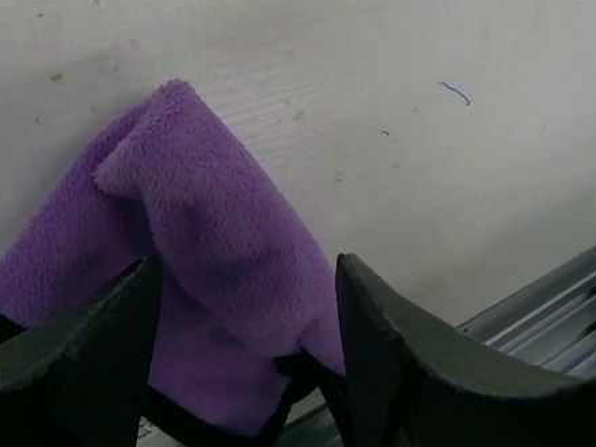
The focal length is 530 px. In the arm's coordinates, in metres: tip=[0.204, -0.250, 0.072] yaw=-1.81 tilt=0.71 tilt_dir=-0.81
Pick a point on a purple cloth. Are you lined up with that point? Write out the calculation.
Purple cloth: pixel (164, 185)
Where the gripper would land if it went straight down: (228, 238)
Offset right in the image: about -0.018 m
Offset up in the image: about 0.018 m
Image right, in the arm's axes = (cos(yaw), sin(yaw)) = (cos(-1.81), sin(-1.81)) = (-0.237, -0.972)
Image up, in the arm's axes = (-sin(yaw), cos(yaw)) = (0.972, -0.237)
Move = offset right * image right + offset up * image up = -0.018 * (-0.237, -0.972) + 0.018 * (0.972, -0.237) = (0.022, 0.013) m
Goal = tip + move = (0.204, -0.250) + (0.022, 0.013) = (0.226, -0.237) m
Distance to move = sqrt(0.022^2 + 0.013^2) = 0.026 m
Lined up (within 0.02 m)? 0.026 >= 0.02, so no
